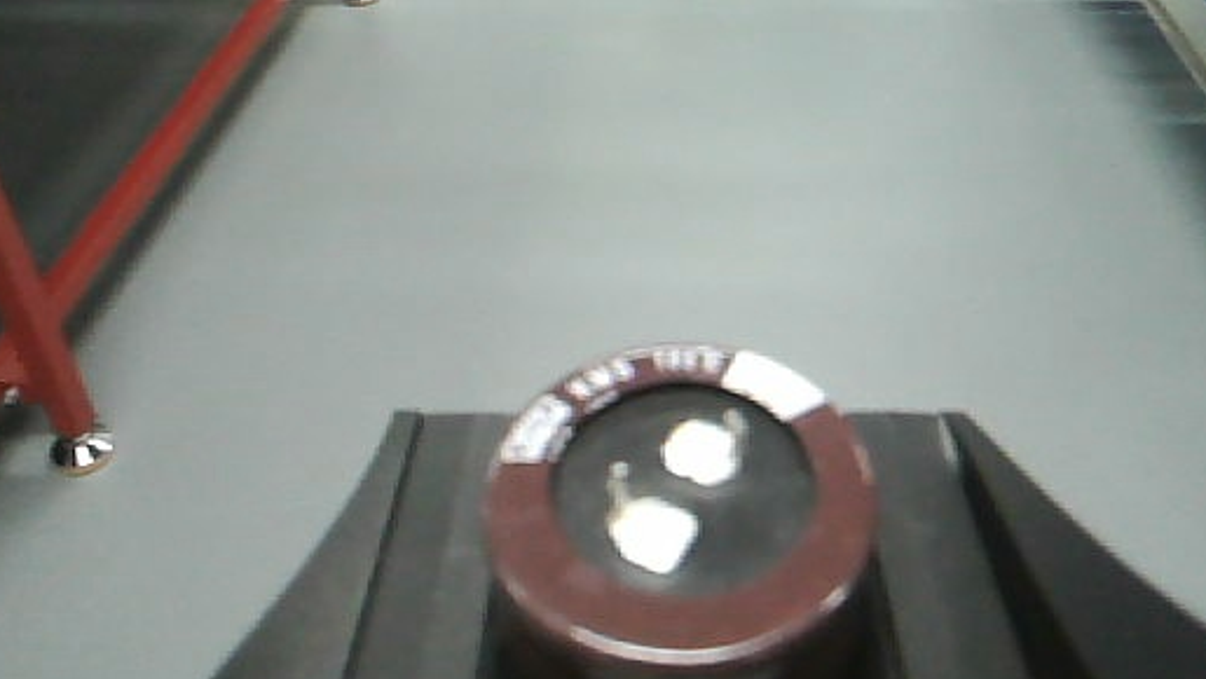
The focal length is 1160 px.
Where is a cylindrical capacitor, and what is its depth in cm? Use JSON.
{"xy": [682, 499], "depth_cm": 9.5}
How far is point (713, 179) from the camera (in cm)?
204.4
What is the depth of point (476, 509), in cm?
9.9
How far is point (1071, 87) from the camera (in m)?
2.273
